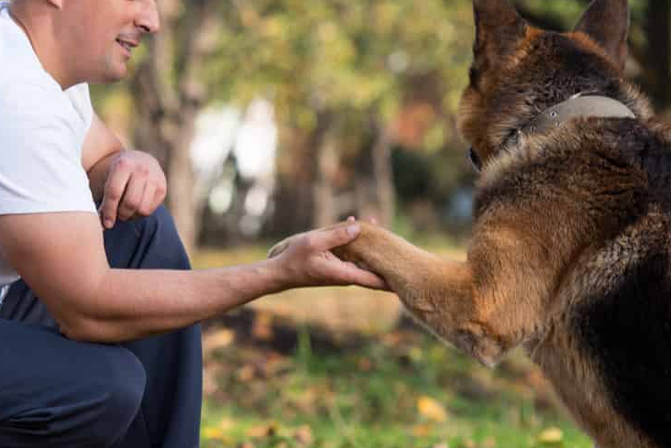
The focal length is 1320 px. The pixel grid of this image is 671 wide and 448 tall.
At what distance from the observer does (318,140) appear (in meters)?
34.7

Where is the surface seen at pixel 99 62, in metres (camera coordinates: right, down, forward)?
(-0.72, -0.49, 4.04)

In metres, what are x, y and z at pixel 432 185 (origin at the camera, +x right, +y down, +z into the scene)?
(2.71, -1.08, 36.99)

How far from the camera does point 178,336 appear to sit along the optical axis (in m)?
4.20

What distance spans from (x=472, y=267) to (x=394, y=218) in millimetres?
30757

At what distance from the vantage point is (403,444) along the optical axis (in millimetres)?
7328

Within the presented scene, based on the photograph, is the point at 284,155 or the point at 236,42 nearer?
the point at 236,42

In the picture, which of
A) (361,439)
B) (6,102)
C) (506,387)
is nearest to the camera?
(6,102)

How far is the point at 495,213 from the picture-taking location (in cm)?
417

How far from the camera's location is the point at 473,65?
4879 millimetres

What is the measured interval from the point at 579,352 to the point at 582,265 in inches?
10.4

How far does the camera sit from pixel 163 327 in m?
3.86

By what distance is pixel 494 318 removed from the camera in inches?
159

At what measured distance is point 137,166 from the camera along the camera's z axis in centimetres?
432

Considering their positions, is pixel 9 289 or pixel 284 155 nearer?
pixel 9 289

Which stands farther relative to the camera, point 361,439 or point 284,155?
point 284,155

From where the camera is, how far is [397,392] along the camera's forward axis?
10.0m

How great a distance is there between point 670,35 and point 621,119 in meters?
8.22

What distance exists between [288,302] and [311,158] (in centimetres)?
2302

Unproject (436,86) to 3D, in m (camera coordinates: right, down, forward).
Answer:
(2.90, -3.94, 37.93)

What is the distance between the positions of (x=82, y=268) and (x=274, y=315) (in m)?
7.35

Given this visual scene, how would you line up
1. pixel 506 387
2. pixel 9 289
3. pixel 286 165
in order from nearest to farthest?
pixel 9 289
pixel 506 387
pixel 286 165

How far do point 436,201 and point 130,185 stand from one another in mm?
32897
